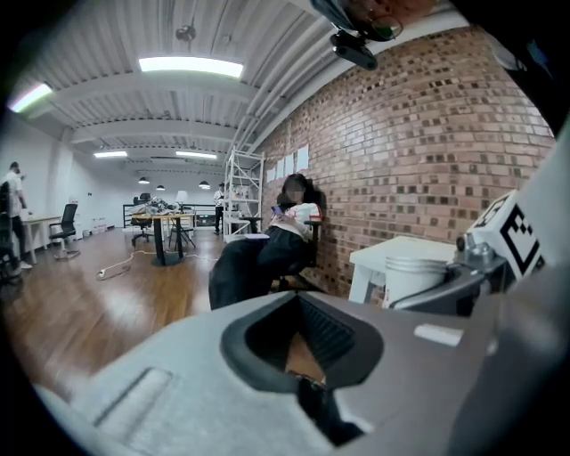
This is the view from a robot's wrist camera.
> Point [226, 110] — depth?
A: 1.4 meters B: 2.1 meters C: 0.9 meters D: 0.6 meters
B: 2.1 meters
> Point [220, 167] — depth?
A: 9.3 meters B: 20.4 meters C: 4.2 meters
C: 4.2 meters
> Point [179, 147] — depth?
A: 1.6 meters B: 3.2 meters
B: 3.2 meters
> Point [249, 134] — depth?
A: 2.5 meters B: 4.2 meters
A: 2.5 meters
